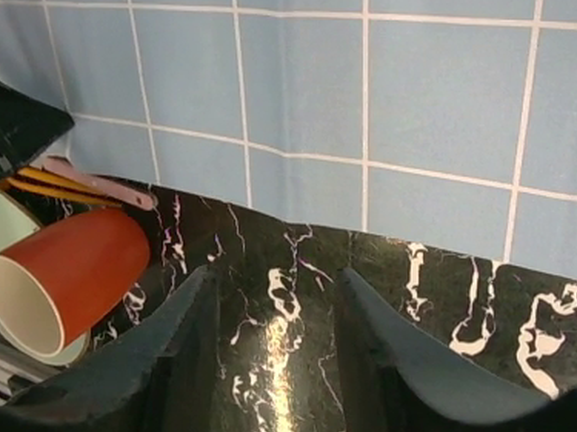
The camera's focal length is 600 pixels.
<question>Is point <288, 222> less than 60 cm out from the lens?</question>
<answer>Yes.</answer>
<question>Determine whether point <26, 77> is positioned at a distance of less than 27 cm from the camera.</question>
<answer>No.</answer>
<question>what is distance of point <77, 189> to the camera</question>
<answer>49.1 cm.</answer>
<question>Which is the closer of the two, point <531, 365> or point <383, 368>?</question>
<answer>Point <383, 368>.</answer>
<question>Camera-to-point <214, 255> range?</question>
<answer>44.8 cm.</answer>
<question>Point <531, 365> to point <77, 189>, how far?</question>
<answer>36.0 cm.</answer>
